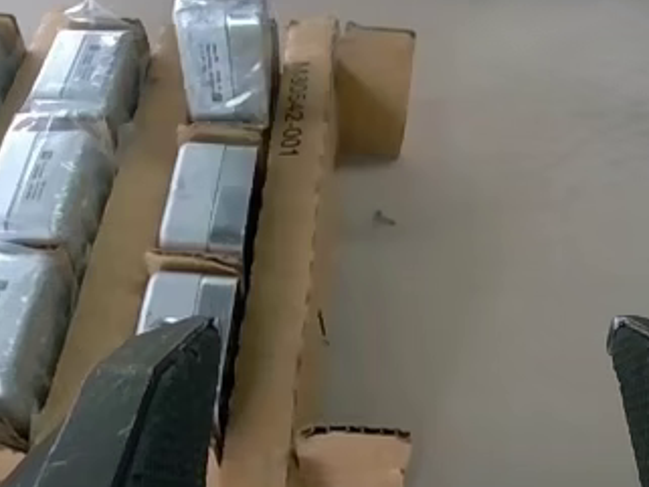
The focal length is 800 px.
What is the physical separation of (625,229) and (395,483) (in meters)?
0.128

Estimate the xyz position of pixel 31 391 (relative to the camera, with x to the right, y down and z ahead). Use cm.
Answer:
(-6.7, 3.4, 18.2)

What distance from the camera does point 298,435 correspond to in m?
0.172

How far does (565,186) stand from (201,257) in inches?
5.46

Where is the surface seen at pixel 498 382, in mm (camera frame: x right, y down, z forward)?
(50, 40, 226)

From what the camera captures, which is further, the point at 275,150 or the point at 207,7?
the point at 275,150

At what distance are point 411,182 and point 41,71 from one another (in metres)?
0.124

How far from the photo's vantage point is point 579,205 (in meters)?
0.269

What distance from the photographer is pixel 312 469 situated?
0.180m

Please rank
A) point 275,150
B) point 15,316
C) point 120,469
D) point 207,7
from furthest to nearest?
1. point 275,150
2. point 207,7
3. point 15,316
4. point 120,469

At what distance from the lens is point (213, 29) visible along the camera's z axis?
0.692 feet

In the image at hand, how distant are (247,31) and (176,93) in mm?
50

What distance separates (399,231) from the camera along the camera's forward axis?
264 millimetres

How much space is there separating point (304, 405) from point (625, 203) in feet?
0.467

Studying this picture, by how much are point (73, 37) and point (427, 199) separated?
12.5 cm

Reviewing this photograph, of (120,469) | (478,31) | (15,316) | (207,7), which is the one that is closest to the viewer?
(120,469)

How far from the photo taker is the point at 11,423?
0.179 metres

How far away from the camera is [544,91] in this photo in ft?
0.999

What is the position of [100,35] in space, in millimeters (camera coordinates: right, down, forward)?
(-70, -65, 252)

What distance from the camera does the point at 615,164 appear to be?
0.921ft

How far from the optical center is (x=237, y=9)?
0.210 metres

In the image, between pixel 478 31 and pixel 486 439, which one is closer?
pixel 486 439

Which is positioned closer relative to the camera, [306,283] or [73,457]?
[73,457]
